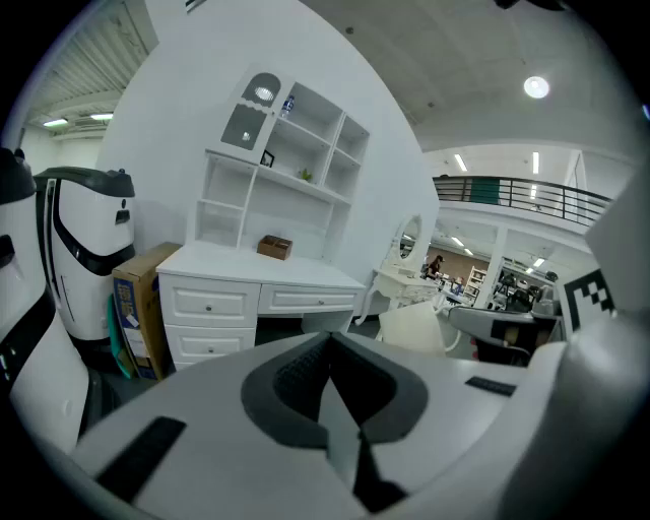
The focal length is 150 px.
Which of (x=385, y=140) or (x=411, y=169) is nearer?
(x=385, y=140)

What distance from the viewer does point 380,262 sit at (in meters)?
1.789

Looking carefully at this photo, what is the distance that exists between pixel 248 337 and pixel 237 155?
89.7cm

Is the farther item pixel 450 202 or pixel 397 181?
pixel 450 202

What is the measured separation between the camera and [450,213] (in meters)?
3.809

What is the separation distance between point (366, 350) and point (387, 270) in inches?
74.16

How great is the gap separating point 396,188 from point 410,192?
31.6 centimetres

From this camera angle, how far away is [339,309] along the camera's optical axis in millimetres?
850

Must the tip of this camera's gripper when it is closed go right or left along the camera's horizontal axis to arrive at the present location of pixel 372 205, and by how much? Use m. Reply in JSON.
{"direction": "right", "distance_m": 0.444}

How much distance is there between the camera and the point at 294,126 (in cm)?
73.3

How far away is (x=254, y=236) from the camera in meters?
1.057

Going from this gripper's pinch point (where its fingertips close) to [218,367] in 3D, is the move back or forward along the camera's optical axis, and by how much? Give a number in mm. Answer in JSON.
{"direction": "back", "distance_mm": 54}

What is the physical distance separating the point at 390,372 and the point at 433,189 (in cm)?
276.1

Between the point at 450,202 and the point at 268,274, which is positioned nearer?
the point at 268,274

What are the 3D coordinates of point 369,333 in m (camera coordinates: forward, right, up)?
(1.680, 0.502, -0.883)

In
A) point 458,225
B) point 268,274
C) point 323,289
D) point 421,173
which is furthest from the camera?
point 458,225

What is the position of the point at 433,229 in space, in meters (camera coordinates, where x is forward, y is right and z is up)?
(2.267, 1.797, 0.515)

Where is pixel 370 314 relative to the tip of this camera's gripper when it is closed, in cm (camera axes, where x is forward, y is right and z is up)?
(180.4, 56.3, -67.2)

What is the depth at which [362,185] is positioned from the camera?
131.1 cm

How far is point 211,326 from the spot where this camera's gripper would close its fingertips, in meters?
0.649

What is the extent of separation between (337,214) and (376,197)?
52.7cm

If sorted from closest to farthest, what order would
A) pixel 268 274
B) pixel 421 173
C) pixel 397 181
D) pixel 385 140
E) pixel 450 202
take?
pixel 268 274 < pixel 385 140 < pixel 397 181 < pixel 421 173 < pixel 450 202

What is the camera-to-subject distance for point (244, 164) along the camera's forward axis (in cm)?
67.9

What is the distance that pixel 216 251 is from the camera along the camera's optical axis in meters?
0.711

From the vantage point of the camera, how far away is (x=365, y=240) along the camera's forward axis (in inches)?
60.56

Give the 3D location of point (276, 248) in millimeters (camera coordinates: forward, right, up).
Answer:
(938, -316, 70)

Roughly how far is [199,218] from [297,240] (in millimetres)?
716
